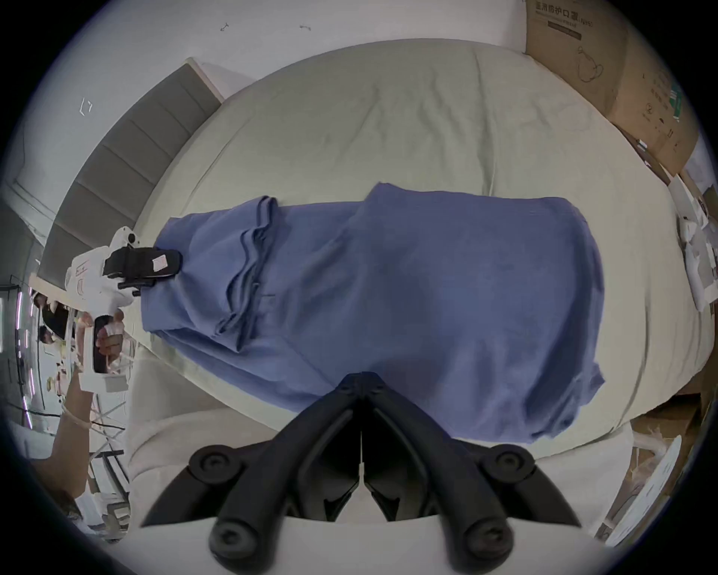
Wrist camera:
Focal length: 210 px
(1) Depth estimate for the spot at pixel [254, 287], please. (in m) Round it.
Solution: about 0.17 meters
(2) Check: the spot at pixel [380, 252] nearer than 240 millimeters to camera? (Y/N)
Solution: Y
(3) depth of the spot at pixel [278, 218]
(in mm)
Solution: about 192 millimeters
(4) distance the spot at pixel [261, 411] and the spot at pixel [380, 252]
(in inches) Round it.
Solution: about 7 inches
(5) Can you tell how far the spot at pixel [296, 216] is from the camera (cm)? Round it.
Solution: about 19 centimeters
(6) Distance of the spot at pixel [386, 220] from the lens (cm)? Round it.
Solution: about 16 centimeters
